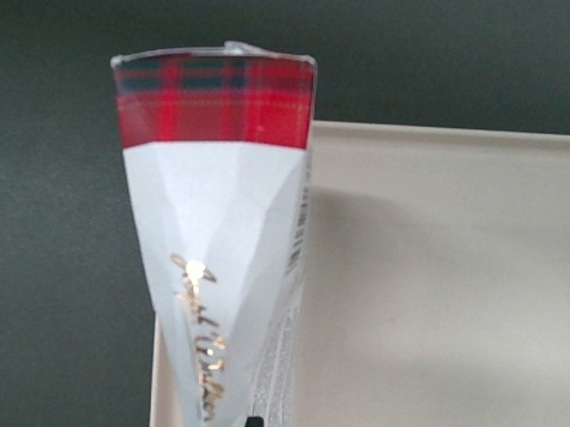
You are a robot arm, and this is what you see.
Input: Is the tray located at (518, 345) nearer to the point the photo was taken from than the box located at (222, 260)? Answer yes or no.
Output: No
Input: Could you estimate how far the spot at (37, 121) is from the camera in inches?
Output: 11.4
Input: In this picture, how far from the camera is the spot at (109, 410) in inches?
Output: 10.8
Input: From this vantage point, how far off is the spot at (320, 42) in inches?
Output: 11.7
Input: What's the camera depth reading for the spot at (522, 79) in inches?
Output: 11.7
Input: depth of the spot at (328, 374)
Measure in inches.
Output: 10.9
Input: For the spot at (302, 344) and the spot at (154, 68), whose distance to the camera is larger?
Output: spot at (302, 344)
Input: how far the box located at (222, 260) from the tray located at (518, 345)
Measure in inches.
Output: 8.8
